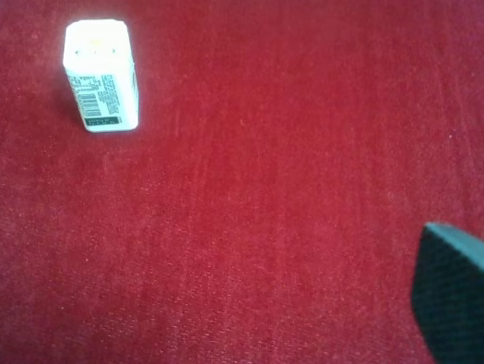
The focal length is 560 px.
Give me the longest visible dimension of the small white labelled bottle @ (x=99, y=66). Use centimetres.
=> 8.7 cm
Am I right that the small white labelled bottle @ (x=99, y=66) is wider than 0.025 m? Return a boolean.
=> True
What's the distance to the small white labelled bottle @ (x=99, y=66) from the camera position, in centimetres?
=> 38.3 cm
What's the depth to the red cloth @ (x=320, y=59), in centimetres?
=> 48.8 cm
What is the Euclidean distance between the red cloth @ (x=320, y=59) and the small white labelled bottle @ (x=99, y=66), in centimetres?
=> 20.0 cm
